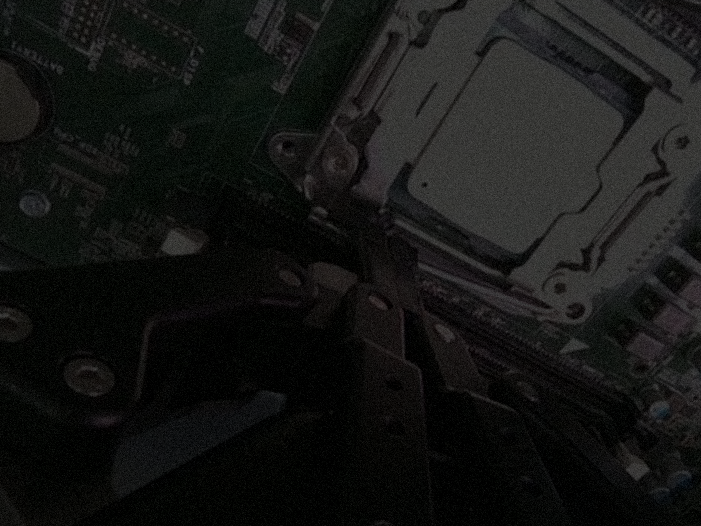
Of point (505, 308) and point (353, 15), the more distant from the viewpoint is point (505, 308).
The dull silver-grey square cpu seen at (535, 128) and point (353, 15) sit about 5 cm from each other.
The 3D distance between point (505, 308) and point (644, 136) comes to 6 cm.
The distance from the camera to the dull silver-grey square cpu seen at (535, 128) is 14 cm.
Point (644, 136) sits 15 cm from the camera.
